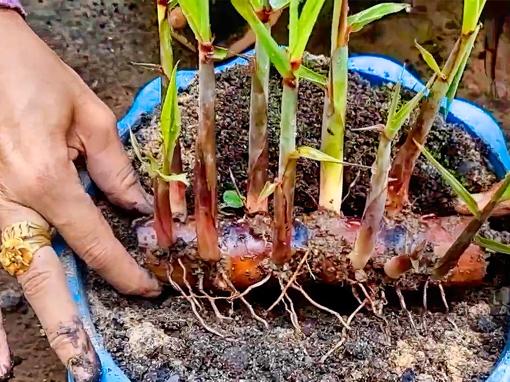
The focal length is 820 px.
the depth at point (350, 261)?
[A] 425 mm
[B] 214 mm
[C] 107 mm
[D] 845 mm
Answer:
A
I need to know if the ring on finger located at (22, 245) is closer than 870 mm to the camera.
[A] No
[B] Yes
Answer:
B
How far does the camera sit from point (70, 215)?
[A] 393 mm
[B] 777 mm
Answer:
A
